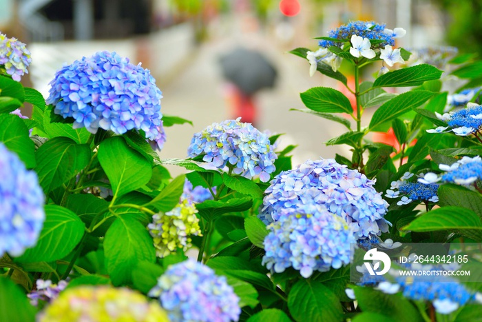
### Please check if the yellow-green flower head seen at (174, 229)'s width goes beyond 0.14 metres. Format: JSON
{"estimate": false}

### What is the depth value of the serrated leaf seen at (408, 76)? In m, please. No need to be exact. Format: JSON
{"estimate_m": 1.53}

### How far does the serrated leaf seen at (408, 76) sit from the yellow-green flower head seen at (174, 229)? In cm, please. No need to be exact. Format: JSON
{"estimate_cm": 51}

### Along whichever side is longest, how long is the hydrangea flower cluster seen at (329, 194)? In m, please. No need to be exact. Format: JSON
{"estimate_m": 0.18}

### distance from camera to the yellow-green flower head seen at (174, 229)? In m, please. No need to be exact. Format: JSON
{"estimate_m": 1.29}

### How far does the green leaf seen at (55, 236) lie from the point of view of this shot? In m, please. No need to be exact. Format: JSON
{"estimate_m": 1.24}

